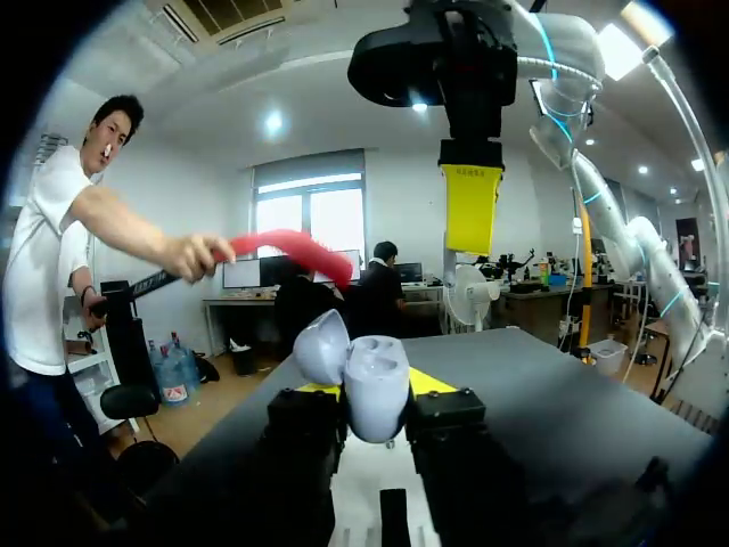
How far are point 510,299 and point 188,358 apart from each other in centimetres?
260.4

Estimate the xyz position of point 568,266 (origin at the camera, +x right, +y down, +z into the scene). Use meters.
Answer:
(2.329, -0.152, 2.188)

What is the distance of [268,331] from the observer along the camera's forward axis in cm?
286.0

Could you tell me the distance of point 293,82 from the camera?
5.201 ft

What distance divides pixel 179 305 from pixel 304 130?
95.14 inches

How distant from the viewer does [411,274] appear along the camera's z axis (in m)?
2.55

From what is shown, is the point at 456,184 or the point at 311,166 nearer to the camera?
the point at 456,184

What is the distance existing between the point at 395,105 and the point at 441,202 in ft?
9.43

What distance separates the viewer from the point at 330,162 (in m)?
2.88

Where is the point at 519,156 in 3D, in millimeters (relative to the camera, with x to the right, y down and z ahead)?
(1996, -1683, 2552)

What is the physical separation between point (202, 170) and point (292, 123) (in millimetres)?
1283

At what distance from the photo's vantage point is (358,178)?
293.8cm

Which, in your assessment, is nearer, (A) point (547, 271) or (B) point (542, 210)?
(A) point (547, 271)

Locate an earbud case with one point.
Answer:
(362, 374)

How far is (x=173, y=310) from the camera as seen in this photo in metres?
1.81

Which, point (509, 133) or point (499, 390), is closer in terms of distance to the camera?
point (499, 390)

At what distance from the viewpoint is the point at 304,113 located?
2052 millimetres

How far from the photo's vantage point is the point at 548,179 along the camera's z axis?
2.51 meters
